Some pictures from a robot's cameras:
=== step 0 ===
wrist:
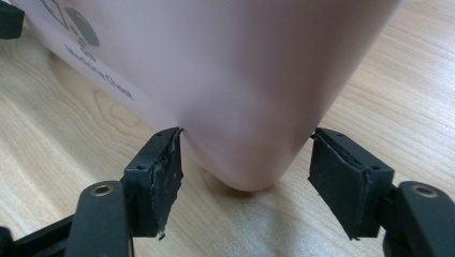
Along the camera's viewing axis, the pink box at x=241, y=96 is 60 mm out.
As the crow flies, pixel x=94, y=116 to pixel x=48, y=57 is 76 mm.
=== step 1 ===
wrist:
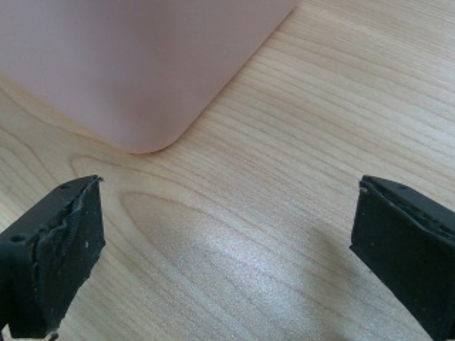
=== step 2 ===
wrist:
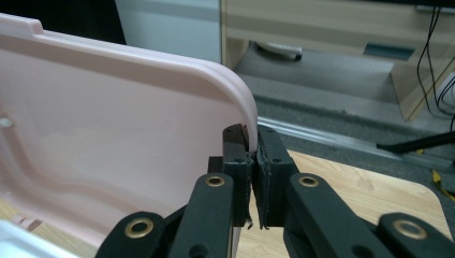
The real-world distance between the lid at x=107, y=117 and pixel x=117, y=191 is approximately 64 mm.
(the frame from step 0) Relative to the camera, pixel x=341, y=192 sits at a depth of 77 mm.
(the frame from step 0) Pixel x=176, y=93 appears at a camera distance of 78 mm.
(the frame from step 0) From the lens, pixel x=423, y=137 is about 150 mm away.
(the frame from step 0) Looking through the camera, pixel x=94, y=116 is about 154 mm away.
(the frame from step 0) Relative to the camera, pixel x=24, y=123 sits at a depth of 148 mm.
